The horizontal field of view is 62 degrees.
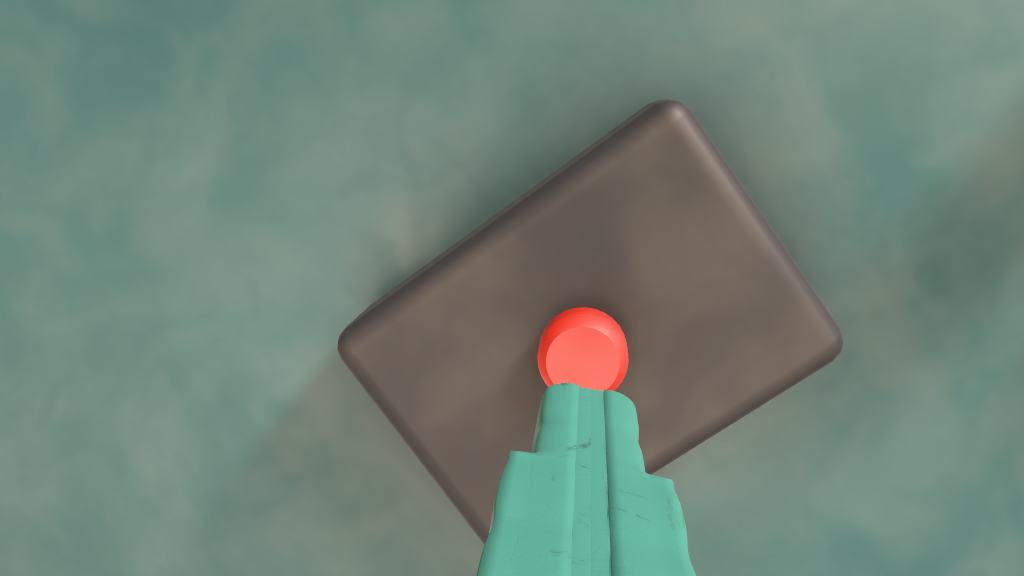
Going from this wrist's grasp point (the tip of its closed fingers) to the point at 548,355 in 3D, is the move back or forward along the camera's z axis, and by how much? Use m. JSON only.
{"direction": "forward", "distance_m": 0.057}

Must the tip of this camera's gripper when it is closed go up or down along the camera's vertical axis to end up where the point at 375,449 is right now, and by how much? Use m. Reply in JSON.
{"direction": "down", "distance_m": 0.030}

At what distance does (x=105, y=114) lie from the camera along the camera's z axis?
0.325m

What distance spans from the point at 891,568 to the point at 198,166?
1.011 feet

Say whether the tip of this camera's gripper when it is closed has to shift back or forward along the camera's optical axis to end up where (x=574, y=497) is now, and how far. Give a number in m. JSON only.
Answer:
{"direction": "back", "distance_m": 0.060}

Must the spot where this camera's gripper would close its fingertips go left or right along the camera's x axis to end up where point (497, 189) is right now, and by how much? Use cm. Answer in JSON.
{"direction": "left", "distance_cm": 2.2}

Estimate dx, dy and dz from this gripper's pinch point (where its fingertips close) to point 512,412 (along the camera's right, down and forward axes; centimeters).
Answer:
(-1.7, 0.6, 7.7)

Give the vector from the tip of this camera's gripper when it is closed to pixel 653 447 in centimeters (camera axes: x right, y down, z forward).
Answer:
(2.9, 1.7, 7.5)

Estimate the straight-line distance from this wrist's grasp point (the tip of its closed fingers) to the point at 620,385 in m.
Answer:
0.074

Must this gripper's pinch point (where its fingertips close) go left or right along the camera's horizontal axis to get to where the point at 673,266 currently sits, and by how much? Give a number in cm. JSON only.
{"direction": "right", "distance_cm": 3.3}

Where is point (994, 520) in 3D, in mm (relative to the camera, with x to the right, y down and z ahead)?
(183, 88, 326)

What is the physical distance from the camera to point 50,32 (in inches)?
12.61

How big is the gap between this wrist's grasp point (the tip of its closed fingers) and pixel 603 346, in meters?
0.059

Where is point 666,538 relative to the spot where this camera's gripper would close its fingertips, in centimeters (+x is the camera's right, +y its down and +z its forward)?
(0.7, 0.4, -7.0)

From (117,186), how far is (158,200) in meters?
0.017

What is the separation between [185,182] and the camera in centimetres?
32.7

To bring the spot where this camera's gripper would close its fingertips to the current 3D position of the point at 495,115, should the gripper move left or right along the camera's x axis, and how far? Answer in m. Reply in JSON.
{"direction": "left", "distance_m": 0.023}

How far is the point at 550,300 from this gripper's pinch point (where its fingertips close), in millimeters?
75

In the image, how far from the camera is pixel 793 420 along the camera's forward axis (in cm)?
32.5

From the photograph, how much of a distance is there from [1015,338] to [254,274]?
0.284 m
